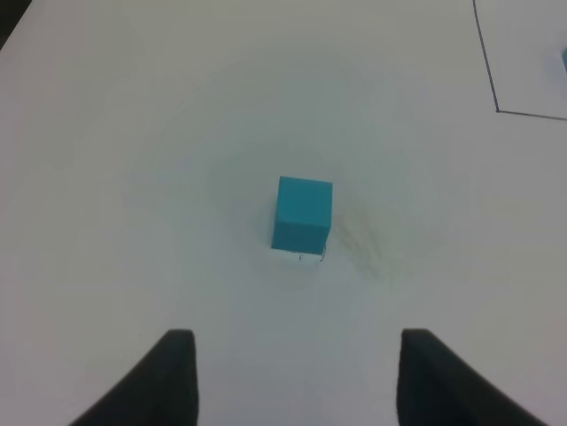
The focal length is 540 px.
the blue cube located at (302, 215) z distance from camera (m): 0.364
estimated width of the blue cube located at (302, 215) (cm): 3.8
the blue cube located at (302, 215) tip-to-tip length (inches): 2.3
